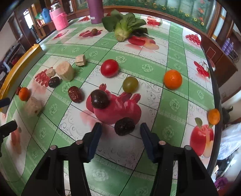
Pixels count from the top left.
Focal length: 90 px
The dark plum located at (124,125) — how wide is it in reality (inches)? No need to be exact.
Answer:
I'd put it at 1 inch.
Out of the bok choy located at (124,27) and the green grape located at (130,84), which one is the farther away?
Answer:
I think the bok choy.
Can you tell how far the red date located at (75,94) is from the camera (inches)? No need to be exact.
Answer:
The camera is 5 inches from the red date located at (75,94).
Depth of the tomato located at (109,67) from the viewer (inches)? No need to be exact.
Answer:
Approximately 6 inches.
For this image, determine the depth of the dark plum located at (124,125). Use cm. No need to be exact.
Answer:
The camera is 11 centimeters from the dark plum located at (124,125).
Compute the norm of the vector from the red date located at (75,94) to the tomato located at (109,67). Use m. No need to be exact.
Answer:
Straight line: 0.07 meters.
